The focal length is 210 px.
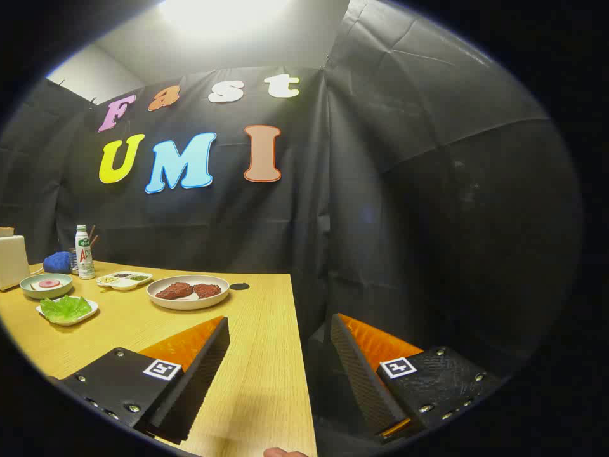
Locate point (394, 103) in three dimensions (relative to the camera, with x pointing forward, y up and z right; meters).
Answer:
(0.591, 0.538, 0.353)

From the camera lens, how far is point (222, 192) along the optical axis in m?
0.807

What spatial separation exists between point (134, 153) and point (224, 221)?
68.0cm

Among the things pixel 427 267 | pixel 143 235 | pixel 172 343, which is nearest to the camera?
pixel 172 343

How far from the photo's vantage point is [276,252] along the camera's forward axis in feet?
2.708

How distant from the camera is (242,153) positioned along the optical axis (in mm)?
814

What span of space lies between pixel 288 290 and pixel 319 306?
39.9cm

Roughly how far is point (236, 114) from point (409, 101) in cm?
76.1

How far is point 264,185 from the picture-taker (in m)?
0.829

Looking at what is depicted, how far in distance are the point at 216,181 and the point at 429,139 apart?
2.819 feet

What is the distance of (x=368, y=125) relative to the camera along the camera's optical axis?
66.1 cm

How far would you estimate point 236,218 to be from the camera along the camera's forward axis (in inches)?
32.24

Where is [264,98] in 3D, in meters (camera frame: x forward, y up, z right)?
(0.811, 0.730, -0.171)

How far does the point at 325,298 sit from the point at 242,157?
77.6 cm

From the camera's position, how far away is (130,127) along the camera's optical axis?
2.275 ft

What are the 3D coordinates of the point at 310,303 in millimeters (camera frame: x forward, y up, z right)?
(804, -353, 30)

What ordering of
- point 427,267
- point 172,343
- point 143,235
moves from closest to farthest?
point 172,343, point 427,267, point 143,235

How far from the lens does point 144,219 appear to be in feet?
2.525

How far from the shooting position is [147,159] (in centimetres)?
75.8

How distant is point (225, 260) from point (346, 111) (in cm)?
85.9

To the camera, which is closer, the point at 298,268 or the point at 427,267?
the point at 427,267

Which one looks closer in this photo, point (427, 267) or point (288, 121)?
point (427, 267)

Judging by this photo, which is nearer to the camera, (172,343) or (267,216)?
(172,343)
